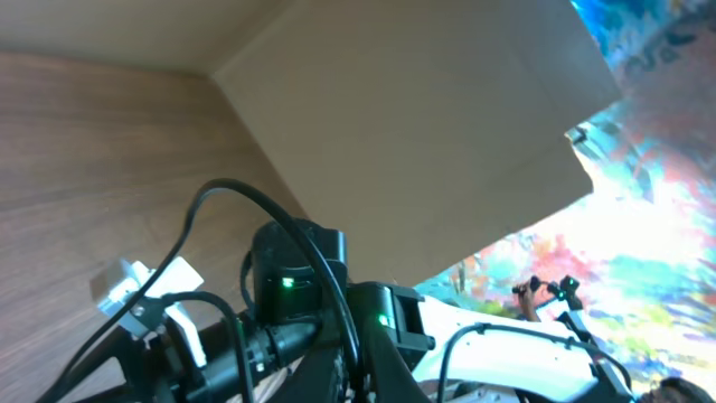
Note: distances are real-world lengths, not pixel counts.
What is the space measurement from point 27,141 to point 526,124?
0.89m

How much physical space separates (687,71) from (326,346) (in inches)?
79.98

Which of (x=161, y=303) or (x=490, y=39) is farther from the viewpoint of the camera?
(x=490, y=39)

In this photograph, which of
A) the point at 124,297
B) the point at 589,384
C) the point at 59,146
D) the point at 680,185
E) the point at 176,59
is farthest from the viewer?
the point at 680,185

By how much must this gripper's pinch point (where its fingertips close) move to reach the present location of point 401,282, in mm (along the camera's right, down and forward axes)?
(117, 187, 905)

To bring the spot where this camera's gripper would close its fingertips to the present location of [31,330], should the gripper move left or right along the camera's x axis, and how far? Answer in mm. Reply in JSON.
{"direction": "left", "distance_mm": 332}

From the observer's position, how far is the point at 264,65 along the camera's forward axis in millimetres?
920

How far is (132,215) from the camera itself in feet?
1.75

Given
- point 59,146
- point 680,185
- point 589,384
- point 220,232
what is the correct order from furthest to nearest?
point 680,185, point 220,232, point 59,146, point 589,384

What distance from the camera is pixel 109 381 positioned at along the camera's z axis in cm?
39.7

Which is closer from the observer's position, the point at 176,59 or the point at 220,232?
the point at 220,232

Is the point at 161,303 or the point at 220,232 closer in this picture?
the point at 161,303

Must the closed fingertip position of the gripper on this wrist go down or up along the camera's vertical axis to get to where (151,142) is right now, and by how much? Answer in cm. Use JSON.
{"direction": "up", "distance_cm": 14.0}

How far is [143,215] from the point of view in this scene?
1.802 ft

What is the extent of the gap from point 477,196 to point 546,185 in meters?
0.16

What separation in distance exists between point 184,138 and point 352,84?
0.41m

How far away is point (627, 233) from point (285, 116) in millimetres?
1663

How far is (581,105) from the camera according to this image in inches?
31.18

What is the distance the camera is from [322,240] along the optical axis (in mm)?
265

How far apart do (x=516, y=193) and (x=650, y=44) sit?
1.21 m

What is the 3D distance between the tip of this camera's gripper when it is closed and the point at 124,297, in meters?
0.18

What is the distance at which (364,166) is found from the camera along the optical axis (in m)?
0.94

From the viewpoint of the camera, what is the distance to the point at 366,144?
0.92 m

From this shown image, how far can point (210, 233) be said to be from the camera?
65.1cm

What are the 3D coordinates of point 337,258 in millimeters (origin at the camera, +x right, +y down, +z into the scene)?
(-15, 38, 252)

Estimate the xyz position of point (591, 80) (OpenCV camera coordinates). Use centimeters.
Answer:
(50.1, -26.4, 77.5)

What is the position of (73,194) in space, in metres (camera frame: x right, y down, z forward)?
(-0.378, -0.011, 0.476)
